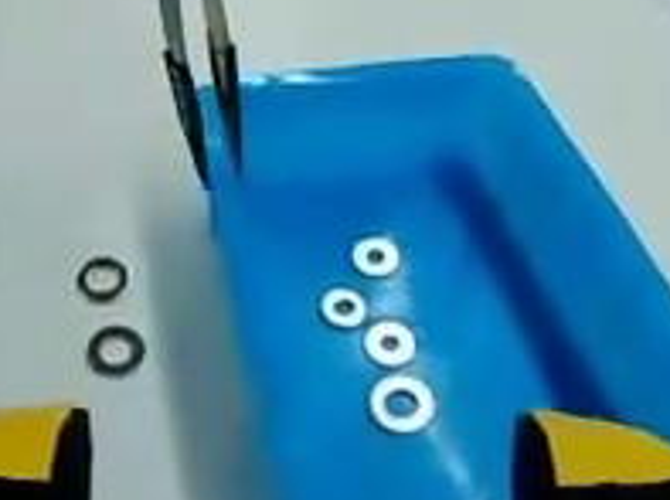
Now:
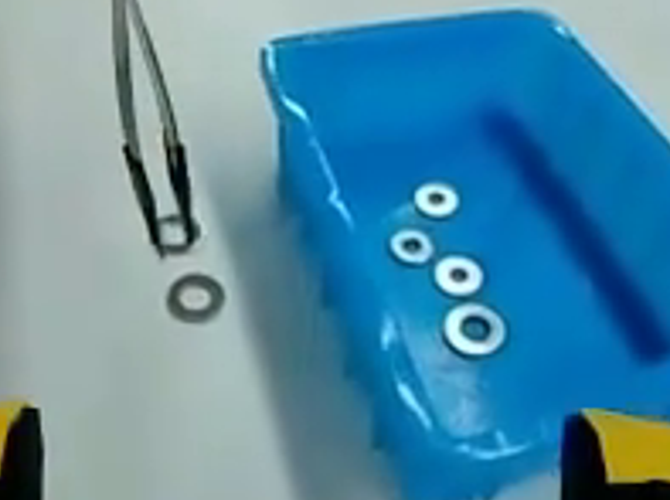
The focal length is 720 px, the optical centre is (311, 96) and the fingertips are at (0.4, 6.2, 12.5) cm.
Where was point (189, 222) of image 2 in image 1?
[119, 268]
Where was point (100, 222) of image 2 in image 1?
[33, 262]
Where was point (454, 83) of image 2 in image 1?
[408, 130]
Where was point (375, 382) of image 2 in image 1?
[289, 457]
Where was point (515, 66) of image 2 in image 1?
[473, 115]
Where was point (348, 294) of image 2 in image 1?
[271, 358]
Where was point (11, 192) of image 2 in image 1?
out of view
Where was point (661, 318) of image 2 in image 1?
[607, 397]
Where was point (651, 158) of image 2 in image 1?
[605, 228]
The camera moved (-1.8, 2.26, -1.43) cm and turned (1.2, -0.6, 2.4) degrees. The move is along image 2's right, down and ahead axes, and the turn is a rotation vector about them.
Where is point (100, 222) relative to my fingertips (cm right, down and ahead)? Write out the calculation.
Match in image 1: (33, 262)
Lens distortion: too large to triangulate
Estimated depth ≈ 25.8 cm
Right of the camera ≈ -7.9 cm
Down from the camera ≈ 4.7 cm
Offset = (right, down, depth) − fingertips = (-7.9, 4.7, 25.8) − (0.4, 6.2, 12.5) = (-8.3, -1.5, 13.3) cm
Between the fingers? no
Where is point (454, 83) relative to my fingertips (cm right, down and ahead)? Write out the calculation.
Match in image 1: (408, 130)
Lens distortion: small
With the camera's turn undone = (408, 130) rotated by (-1.2, 0.6, -2.4) degrees = (417, 141)
Shift in y = 141 − 83 = 58 px
Pixels from centre = 141 − 96 = 45 px
Depth = (focal length × move down − pixels from centre × move ahead) ÷ shift = (720 × 2.26 − 45 × (-1.43)) ÷ 58 = (1627.2 − (-64.35)) ÷ 58 = 1691.55 ÷ 58 = 29.2 cm
Right of the camera = (x − centre x) × depth ÷ focal length = (454 − 311) × 29.2 ÷ 720 = 5.8 cm
Down from the camera = (y − centre y) × depth ÷ focal length = (83 − 96) × 29.2 ÷ 720 = -0.5 cm
Offset = (right, down, depth) − fingertips = (5.8, -0.5, 29.2) − (0.4, 6.2, 12.5) = (5.4, -6.7, 16.7) cm
Between the fingers? no
